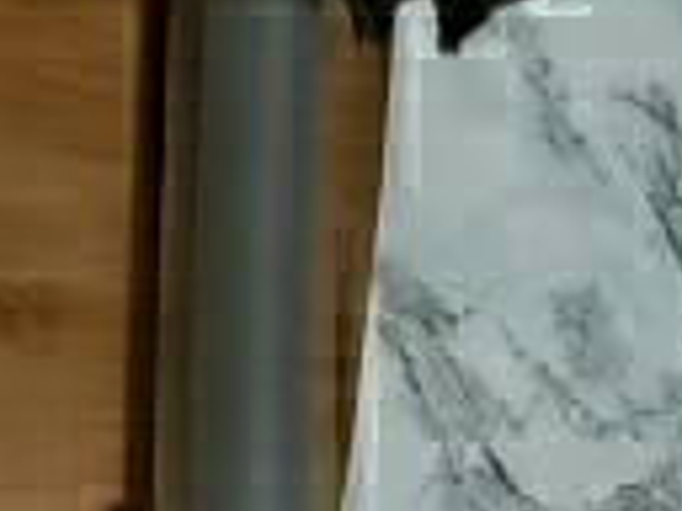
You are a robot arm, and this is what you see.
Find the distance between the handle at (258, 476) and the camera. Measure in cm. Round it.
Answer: 18 centimeters
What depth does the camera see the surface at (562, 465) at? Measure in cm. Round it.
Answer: 28 centimeters
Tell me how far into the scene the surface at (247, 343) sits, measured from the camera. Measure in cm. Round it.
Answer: 18 centimeters
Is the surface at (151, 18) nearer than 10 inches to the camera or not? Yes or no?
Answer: Yes
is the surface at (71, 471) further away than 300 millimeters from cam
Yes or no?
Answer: No
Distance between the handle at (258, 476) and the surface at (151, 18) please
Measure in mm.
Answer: 54 millimeters
